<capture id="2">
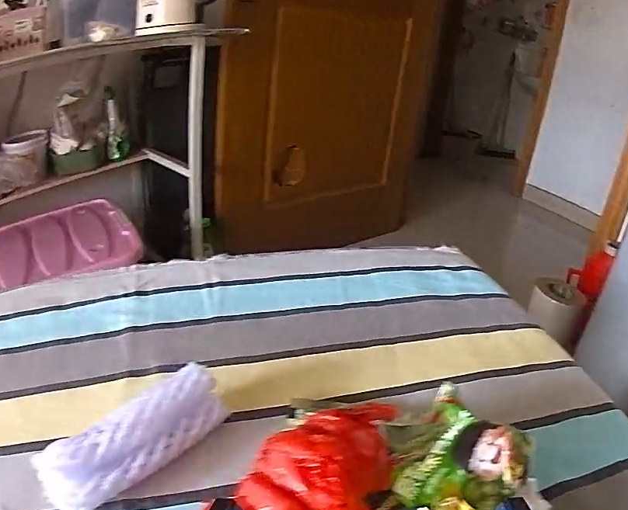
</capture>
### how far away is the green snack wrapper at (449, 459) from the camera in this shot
19.3 cm

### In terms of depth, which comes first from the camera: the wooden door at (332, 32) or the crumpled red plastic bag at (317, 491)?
the crumpled red plastic bag

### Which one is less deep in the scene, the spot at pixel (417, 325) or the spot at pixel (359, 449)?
the spot at pixel (359, 449)

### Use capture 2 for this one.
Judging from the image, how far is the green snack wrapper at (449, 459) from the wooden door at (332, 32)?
129.6 cm

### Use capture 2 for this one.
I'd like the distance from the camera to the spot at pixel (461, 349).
33.7 cm

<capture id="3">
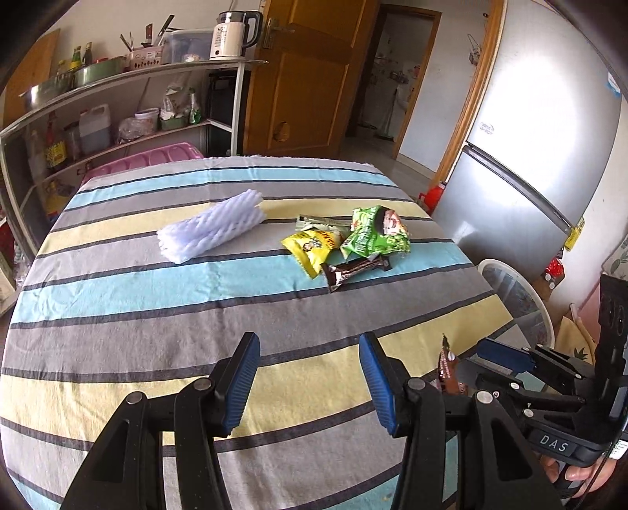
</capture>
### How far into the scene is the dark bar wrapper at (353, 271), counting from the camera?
20.7 cm

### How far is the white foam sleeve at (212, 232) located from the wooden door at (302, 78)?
126.8 cm

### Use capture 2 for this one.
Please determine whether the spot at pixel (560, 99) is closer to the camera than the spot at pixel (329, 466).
no

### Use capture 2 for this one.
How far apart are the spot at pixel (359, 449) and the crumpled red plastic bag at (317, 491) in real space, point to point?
2.6 cm

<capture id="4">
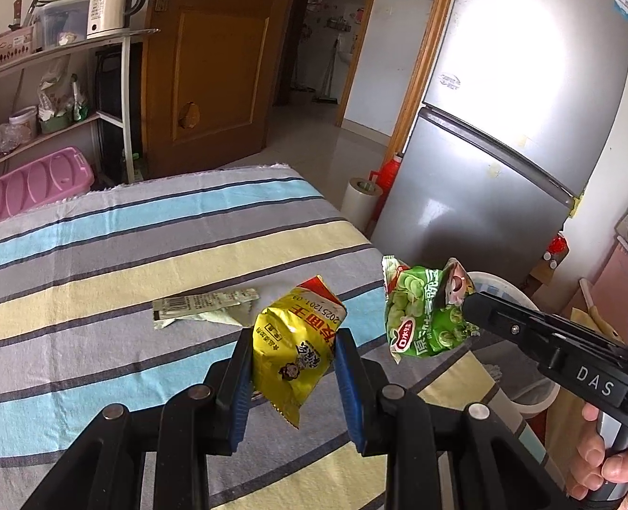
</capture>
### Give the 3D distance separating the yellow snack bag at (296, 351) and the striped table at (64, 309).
21.0 cm

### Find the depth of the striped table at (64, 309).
17.2 cm

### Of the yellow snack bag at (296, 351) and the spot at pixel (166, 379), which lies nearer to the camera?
the yellow snack bag at (296, 351)

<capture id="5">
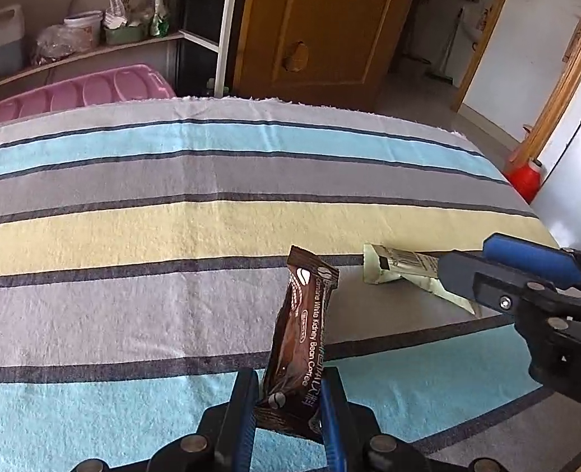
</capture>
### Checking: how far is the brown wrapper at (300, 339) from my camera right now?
12.1 cm

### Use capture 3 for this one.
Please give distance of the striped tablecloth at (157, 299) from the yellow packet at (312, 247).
14.2 cm

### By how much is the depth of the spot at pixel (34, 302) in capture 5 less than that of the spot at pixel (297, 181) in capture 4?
27.4 cm

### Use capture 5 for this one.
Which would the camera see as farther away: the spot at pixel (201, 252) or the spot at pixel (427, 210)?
the spot at pixel (427, 210)

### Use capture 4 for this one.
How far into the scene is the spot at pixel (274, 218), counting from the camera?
32.3 cm

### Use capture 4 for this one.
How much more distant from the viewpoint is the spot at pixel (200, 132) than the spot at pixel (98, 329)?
101.4 cm

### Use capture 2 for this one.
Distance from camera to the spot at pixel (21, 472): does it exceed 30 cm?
no

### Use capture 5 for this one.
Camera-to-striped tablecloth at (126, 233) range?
16.8 cm

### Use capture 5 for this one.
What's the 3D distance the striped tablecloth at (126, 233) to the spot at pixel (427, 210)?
19.9 cm

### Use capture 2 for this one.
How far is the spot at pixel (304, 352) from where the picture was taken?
32.5 cm

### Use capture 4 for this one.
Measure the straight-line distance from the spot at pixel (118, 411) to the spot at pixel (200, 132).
136.4 cm

